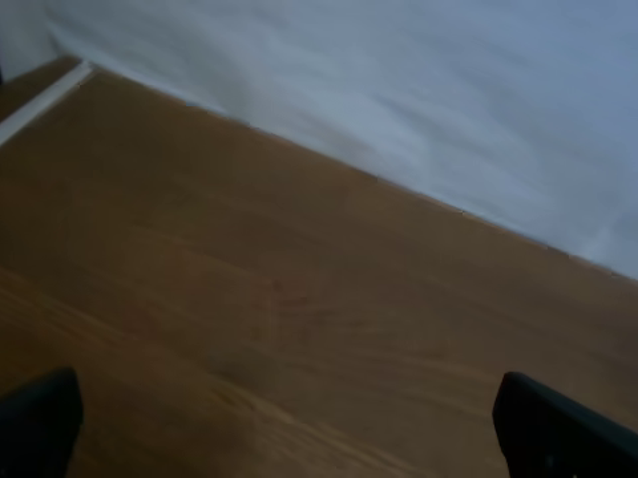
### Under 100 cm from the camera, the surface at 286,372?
Yes

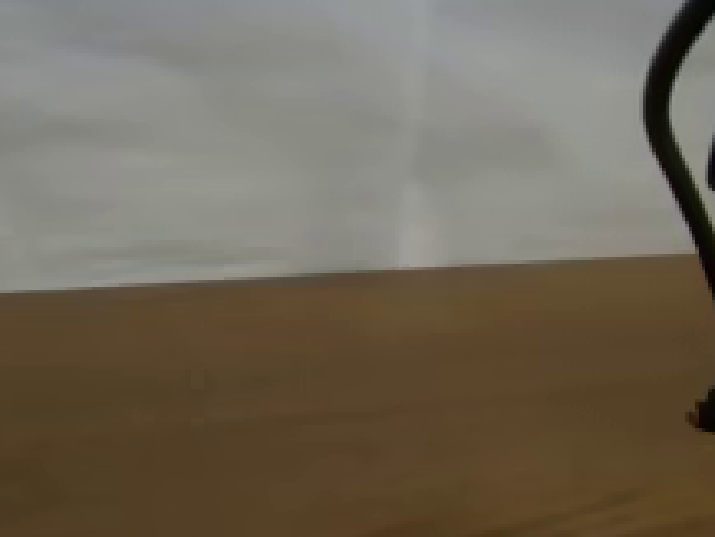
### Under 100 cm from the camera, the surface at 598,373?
Yes

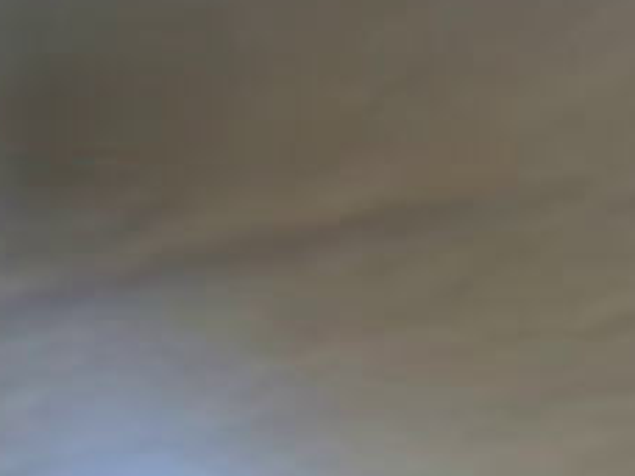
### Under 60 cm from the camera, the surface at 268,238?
Yes

